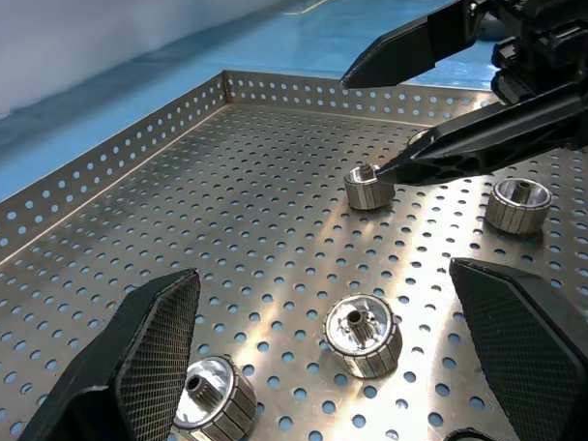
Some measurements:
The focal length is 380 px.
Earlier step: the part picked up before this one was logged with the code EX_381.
Query: In this picture, how far from the camera is the point at pixel (365,334)? No need to be exact. Tell me briefly.
Result: Roughly 18 cm.
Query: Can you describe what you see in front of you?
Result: I see a shallow metal tray full of small holes, with several short, round metal parts standing or lying on it. Black gripper fingers reach in from the lower corners, and another black gripper comes in from the upper right. Beyond the tray there is a blue surface.
Query: How far does the point at (418,194) lie from the point of view of this shot? No need to be exact. Tell me briefly.
Result: About 29 cm.
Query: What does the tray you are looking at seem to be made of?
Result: Bare, shiny metal
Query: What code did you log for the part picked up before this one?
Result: The part was logged with the code EX_381.
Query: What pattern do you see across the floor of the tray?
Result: It is covered in regular rows of small round holes.
